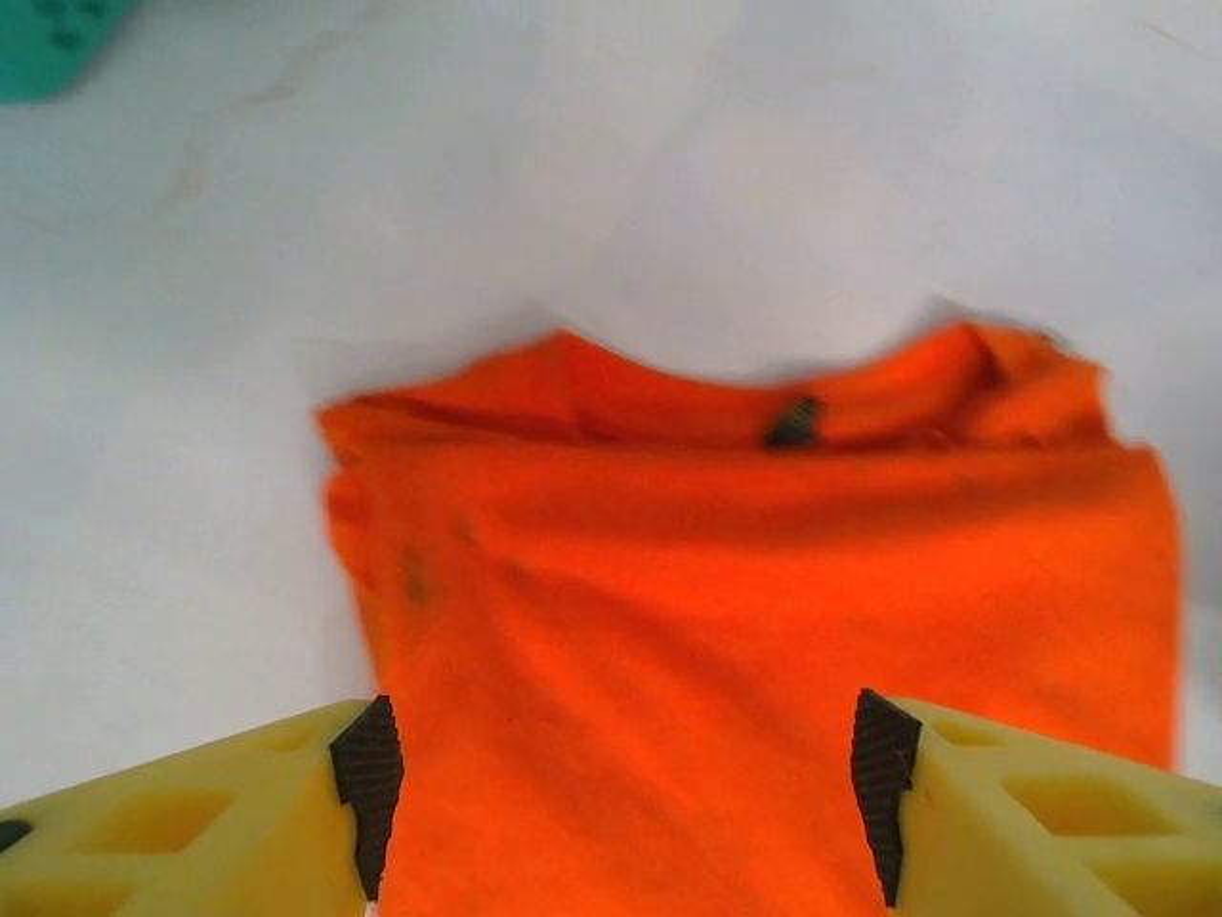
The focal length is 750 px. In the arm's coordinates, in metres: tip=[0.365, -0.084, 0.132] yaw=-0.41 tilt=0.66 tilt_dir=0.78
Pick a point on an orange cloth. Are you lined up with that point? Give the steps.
Orange cloth: at (631, 610)
Spot straight below the gripper: (518, 659)
Gap right in the image ≈ 0.030 m
Gap up in the image ≈ 0.011 m
Image right, in the arm's axes = (cos(yaw), sin(yaw)) = (cos(-0.41), sin(-0.41)) = (0.917, -0.399)
Image up, in the arm's axes = (-sin(yaw), cos(yaw)) = (0.399, 0.917)
Move = gap right × image right + gap up × image up = 0.030 × (0.917, -0.399) + 0.011 × (0.399, 0.917) = (0.032, -0.002) m
New position = tip + move = (0.365, -0.084) + (0.032, -0.002) = (0.397, -0.086) m
Length of the move = √(0.032² + (-0.002)²) = 0.032 m
Lined up (within 0.02 m)? 0.032 ≥ 0.02, so no
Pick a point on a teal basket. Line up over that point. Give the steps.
Teal basket: at (52, 39)
Spot straight below the gripper: (518, 659)
Gap right in the image ≈ -0.109 m
Gap up in the image ≈ 0.143 m
Image right, in the arm's axes = (cos(yaw), sin(yaw)) = (cos(-0.41), sin(-0.41)) = (0.917, -0.399)
Image up, in the arm's axes = (-sin(yaw), cos(yaw)) = (0.399, 0.917)
Move = gap right × image right + gap up × image up = -0.109 × (0.917, -0.399) + 0.143 × (0.399, 0.917) = (-0.043, 0.175) m
New position = tip + move = (0.365, -0.084) + (-0.043, 0.175) = (0.322, 0.091) m
Length of the move = √((-0.043)² + 0.175²) = 0.180 m
Already lined up (within 0.02 m)? 0.180 ≥ 0.02, so no
